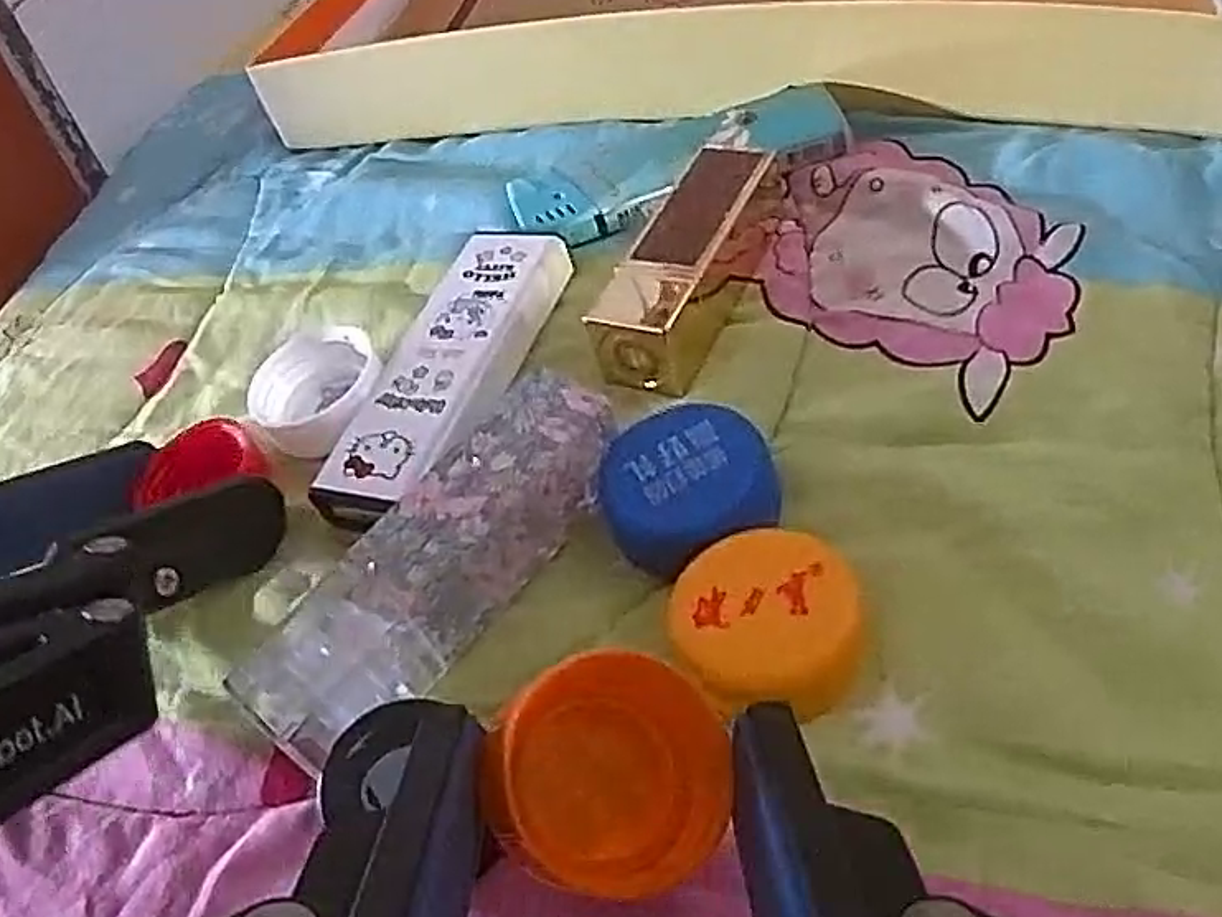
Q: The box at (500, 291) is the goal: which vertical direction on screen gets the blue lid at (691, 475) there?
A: up
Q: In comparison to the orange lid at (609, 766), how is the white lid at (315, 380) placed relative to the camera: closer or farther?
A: farther
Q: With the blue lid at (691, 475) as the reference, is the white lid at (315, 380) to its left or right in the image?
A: left
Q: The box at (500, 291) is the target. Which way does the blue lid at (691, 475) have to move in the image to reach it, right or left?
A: left
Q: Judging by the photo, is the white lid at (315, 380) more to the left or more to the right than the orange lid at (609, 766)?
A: left
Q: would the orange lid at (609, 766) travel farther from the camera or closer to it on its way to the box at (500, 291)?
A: farther
